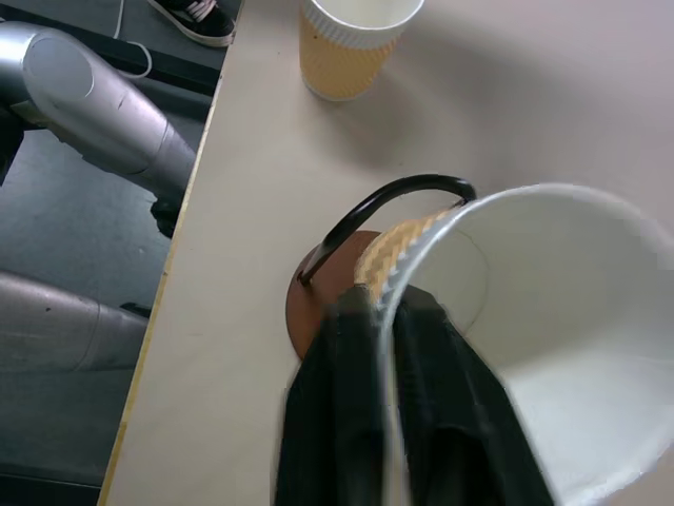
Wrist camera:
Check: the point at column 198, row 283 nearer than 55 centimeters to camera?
yes

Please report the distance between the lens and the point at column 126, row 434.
In camera coordinates, the point at column 126, row 434 has a depth of 24.1 centimeters.

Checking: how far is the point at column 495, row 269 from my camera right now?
Looking through the camera, the point at column 495, row 269 is about 13.5 centimeters away.

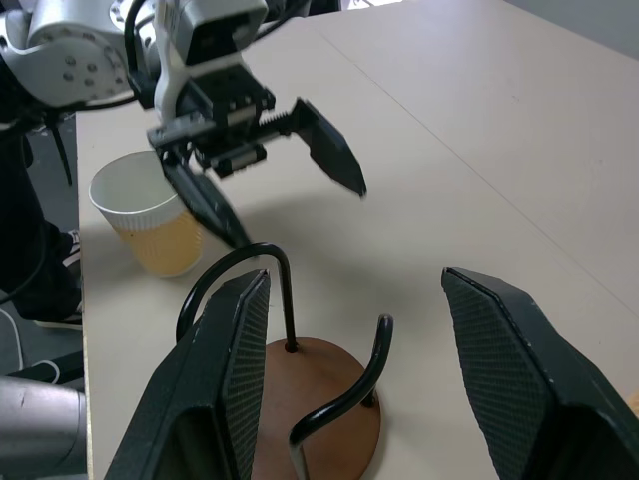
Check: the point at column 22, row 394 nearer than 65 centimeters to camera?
yes

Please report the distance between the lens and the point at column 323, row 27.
In camera coordinates, the point at column 323, row 27 has a depth of 67.6 centimeters.

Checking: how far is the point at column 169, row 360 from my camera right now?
Looking through the camera, the point at column 169, row 360 is about 6.7 centimeters away.

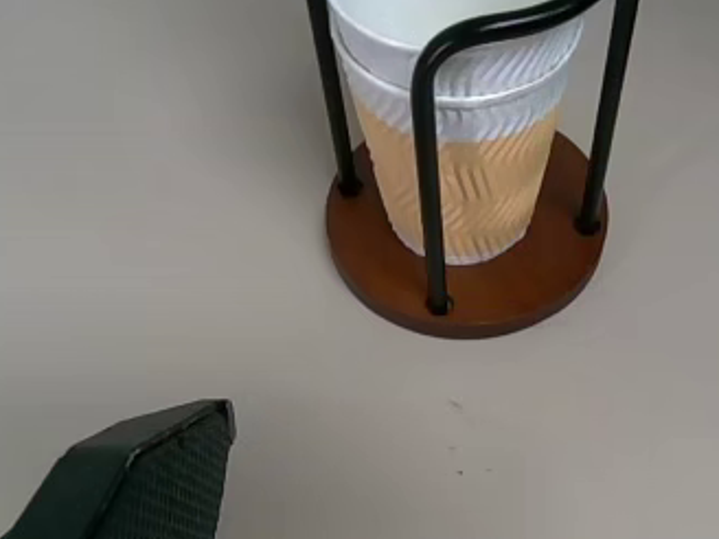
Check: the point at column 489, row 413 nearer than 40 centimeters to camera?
yes

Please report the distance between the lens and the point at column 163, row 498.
In camera coordinates, the point at column 163, row 498 has a depth of 8.2 centimeters.

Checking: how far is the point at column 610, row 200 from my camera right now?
Looking through the camera, the point at column 610, row 200 is about 31.8 centimeters away.

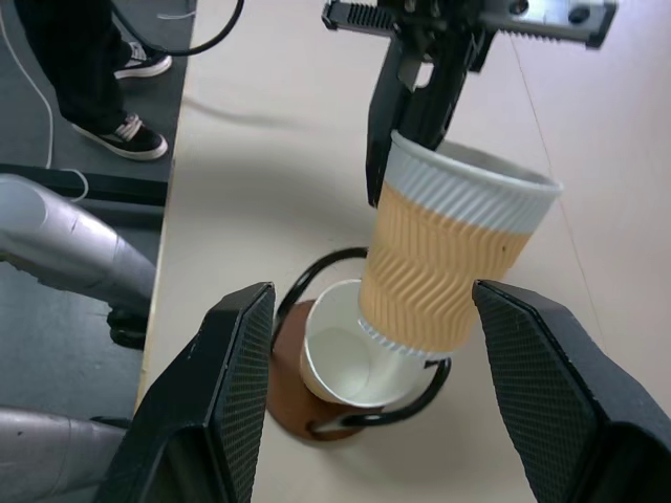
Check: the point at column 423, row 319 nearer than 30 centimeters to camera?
yes

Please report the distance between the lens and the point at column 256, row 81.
In camera coordinates, the point at column 256, row 81 has a depth of 40.5 centimeters.

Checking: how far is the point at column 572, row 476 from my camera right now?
Looking through the camera, the point at column 572, row 476 is about 6.4 centimeters away.

